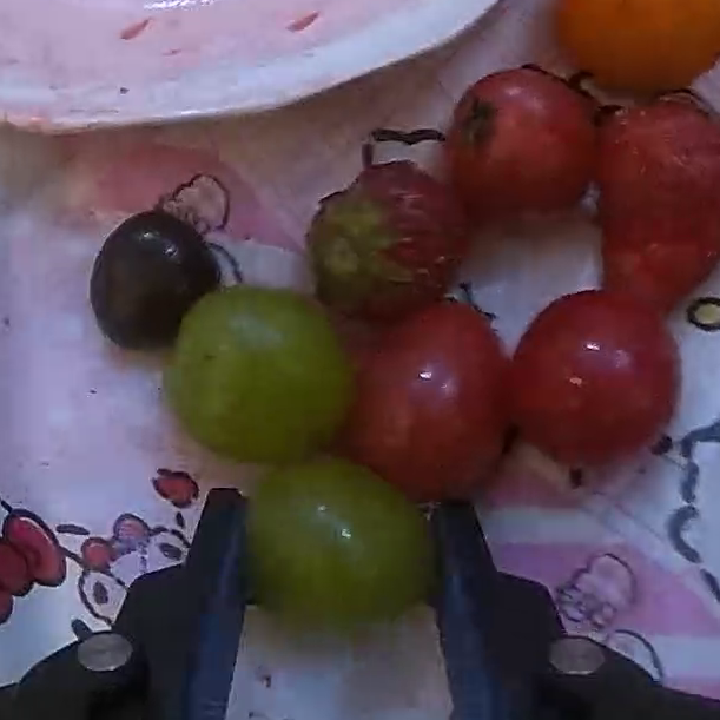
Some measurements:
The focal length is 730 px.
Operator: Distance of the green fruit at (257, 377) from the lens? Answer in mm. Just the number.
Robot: 115
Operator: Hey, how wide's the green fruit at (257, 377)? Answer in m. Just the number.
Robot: 0.031
